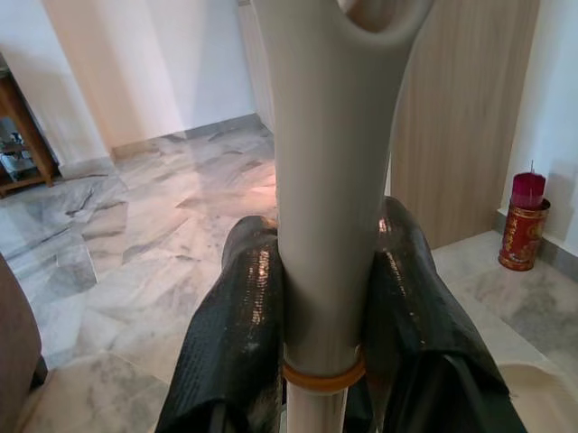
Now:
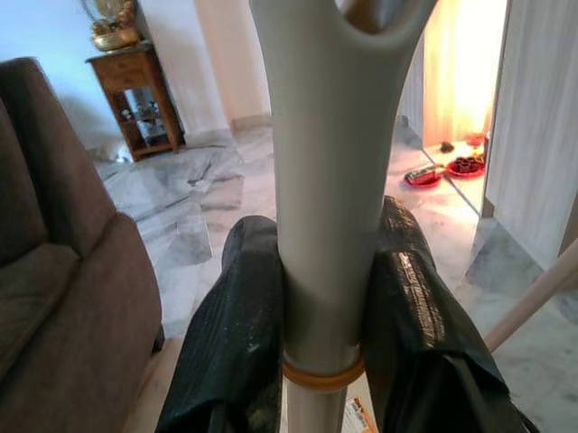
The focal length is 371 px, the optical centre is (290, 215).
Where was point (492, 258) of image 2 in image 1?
hidden
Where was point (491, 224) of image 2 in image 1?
hidden
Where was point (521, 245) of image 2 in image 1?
hidden
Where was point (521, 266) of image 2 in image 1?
hidden
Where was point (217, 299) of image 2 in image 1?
on the gripper
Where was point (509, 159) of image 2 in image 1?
hidden
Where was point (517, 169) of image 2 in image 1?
hidden
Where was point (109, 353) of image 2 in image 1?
out of view
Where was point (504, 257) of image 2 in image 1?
hidden
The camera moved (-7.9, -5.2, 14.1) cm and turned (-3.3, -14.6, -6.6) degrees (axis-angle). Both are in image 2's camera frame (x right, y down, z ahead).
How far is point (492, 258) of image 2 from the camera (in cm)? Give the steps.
Match in image 1: hidden, so can't triangulate
Depth by eye ≈ 116.9 cm
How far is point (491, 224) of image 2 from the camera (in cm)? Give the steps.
Match in image 1: hidden, so can't triangulate
Depth by eye ≈ 131.0 cm
